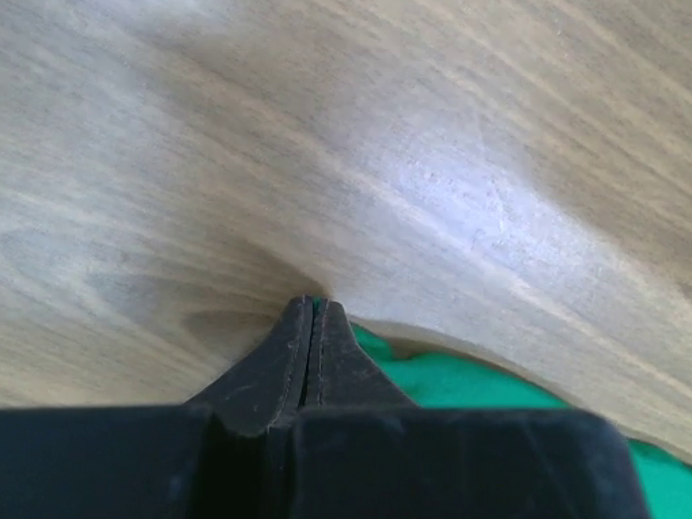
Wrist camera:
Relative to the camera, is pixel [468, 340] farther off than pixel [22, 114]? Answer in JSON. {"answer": true}
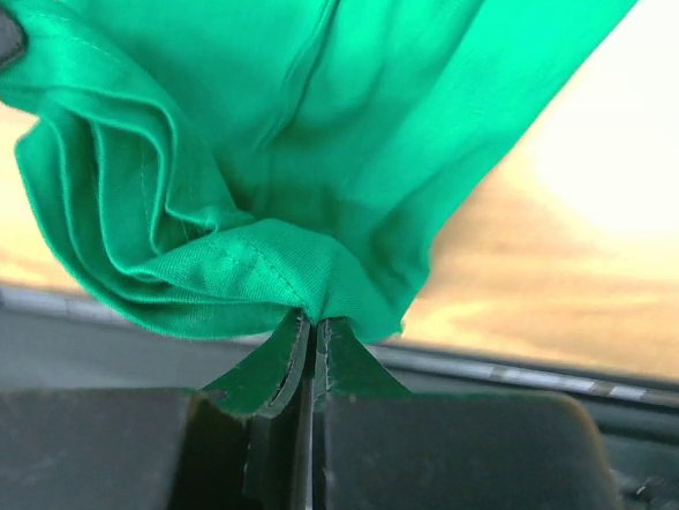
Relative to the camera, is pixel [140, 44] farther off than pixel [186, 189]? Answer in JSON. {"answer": true}
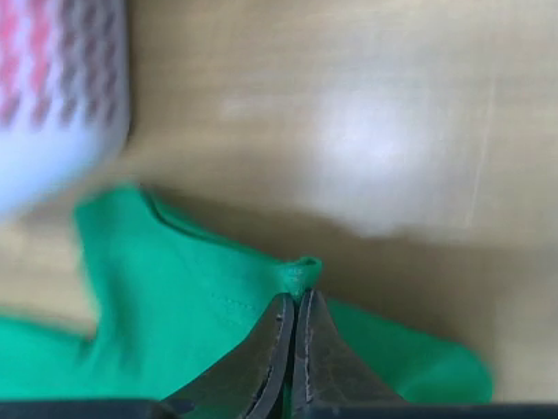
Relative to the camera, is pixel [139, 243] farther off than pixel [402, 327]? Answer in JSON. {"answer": true}
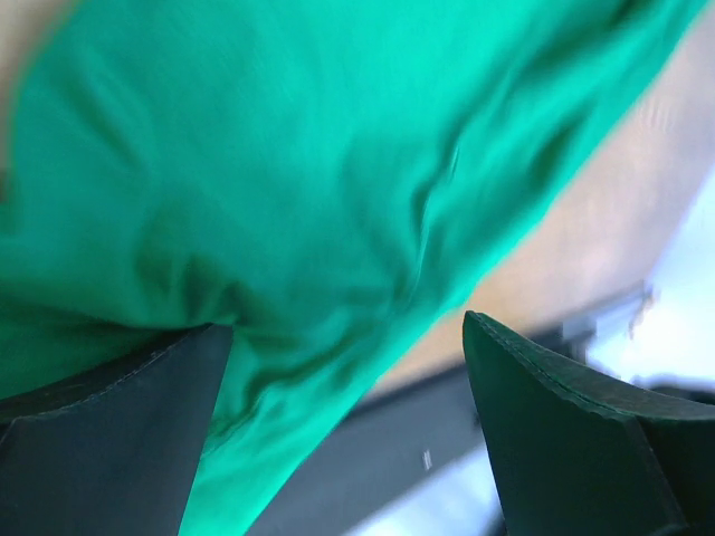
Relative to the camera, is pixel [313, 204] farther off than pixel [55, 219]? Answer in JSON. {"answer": true}
